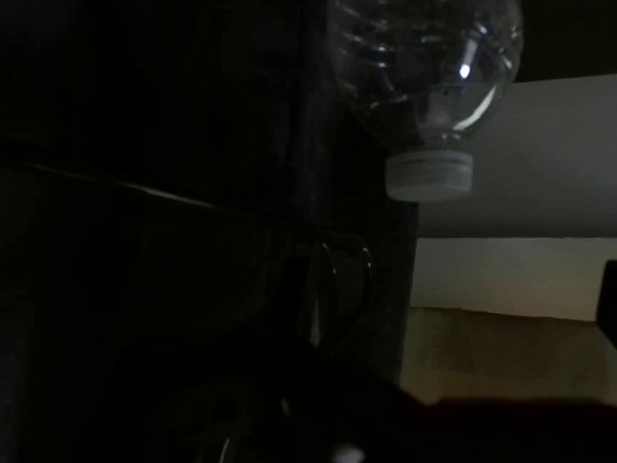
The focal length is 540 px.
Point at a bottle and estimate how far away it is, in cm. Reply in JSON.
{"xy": [428, 45], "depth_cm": 15.6}
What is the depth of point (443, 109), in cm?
15.8
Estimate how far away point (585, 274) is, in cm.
70.0
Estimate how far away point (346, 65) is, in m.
0.17
